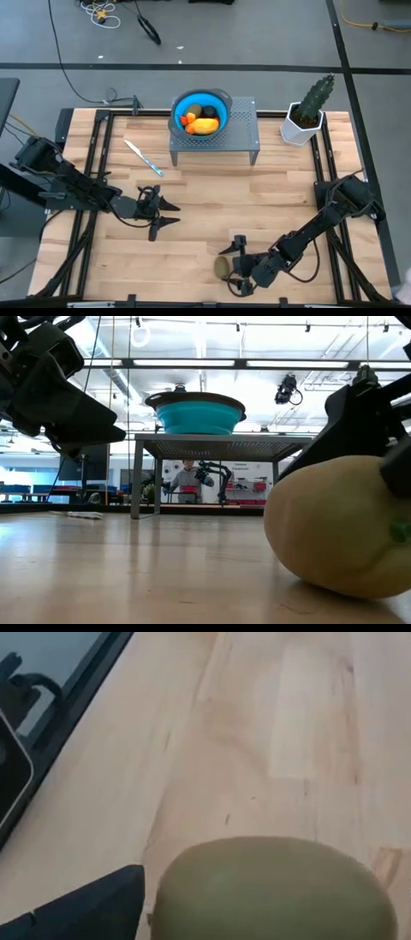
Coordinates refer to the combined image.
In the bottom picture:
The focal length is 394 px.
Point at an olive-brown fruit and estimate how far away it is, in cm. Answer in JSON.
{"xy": [273, 921], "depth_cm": 9.6}
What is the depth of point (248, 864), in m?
0.105
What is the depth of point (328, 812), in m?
0.179
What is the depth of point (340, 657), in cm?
26.2
